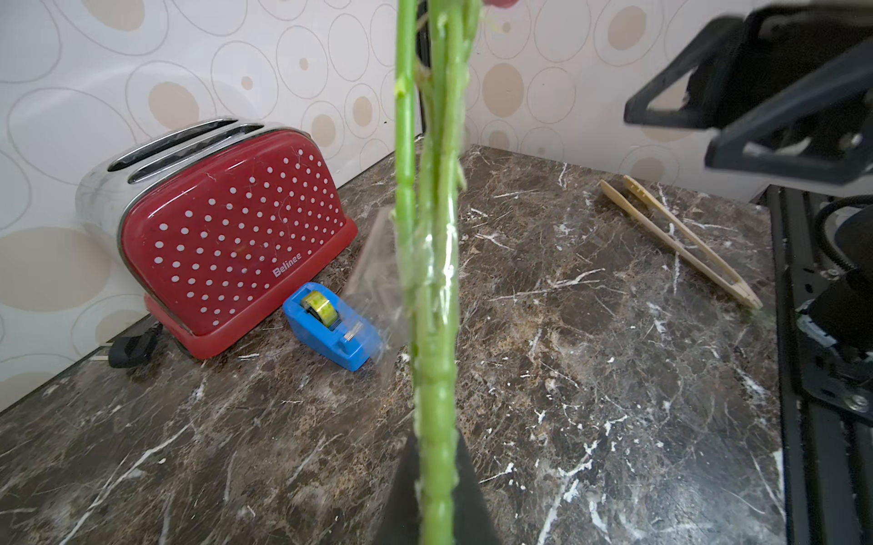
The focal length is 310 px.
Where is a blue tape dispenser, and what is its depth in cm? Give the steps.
Location: (328, 326)
Edges: (291, 296), (367, 358)
Apparent size = √((367 - 291)² + (358 - 296)²) = 98 px
True size ≈ 12.1 cm
Distance = focal length × true size / apparent size = 310 × 12.1 / 98 = 38.3 cm
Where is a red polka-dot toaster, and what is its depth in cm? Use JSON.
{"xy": [213, 209], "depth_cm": 32.4}
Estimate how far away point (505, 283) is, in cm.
43.3
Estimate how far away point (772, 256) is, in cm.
42.3
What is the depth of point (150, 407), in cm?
35.0
